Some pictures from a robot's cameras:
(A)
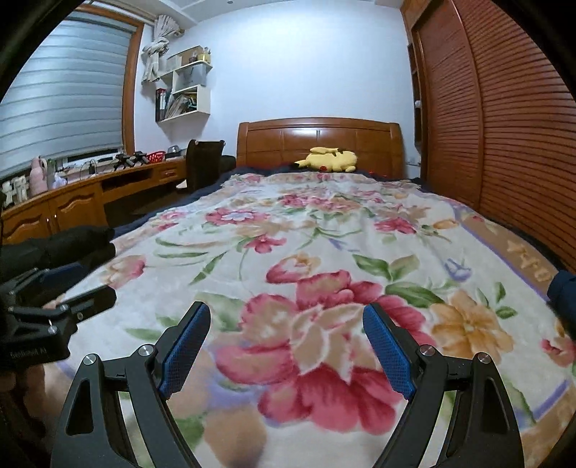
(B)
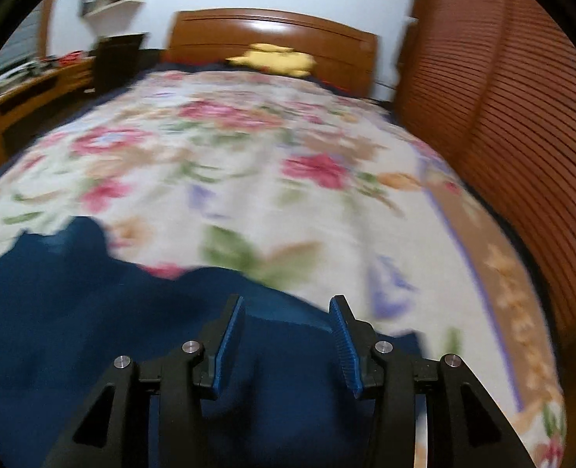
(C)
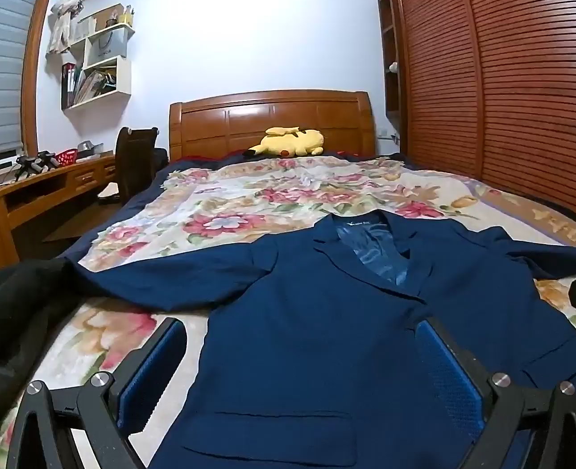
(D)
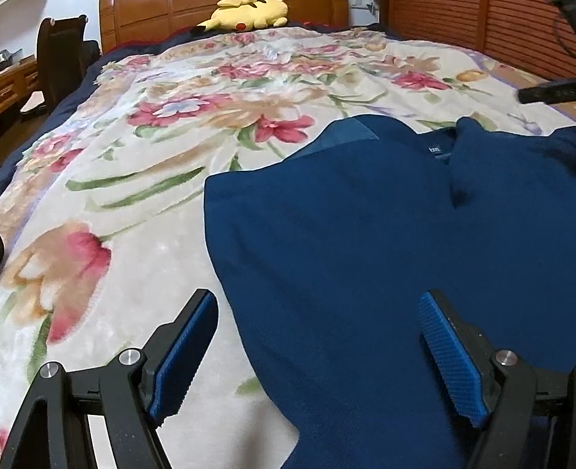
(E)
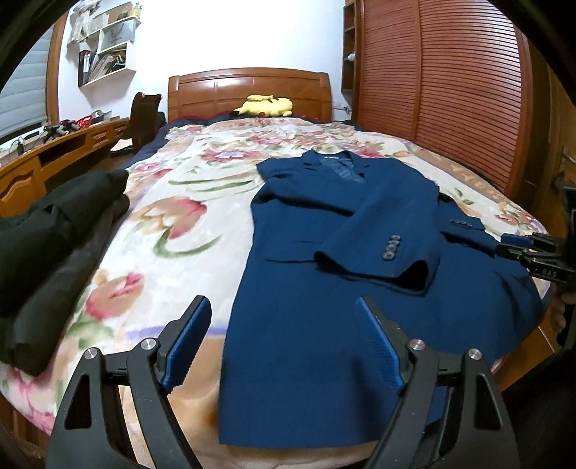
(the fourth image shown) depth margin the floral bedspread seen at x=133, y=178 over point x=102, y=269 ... 11 cm
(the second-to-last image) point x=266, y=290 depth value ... 19 cm
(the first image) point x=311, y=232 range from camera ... 56 cm
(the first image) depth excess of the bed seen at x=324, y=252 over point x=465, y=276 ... 14 cm
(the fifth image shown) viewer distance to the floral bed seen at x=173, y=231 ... 30 cm
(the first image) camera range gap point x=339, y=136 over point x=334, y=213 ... 90 cm
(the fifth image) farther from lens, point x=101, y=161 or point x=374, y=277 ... point x=101, y=161
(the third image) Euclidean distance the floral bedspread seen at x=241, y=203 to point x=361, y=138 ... 126 cm
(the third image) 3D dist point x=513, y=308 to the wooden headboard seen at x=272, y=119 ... 173 cm
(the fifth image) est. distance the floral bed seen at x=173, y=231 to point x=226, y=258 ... 11 cm
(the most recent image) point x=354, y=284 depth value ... 19 cm
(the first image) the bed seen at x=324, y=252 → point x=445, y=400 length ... 36 cm
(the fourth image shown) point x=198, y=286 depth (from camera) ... 21 cm
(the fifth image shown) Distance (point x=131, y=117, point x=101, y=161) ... 51 cm
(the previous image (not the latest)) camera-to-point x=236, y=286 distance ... 19 cm
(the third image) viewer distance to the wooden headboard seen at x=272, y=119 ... 170 cm
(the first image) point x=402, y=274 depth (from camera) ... 35 cm
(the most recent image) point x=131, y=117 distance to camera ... 85 cm
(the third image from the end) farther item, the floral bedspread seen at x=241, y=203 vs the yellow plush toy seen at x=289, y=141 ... the yellow plush toy
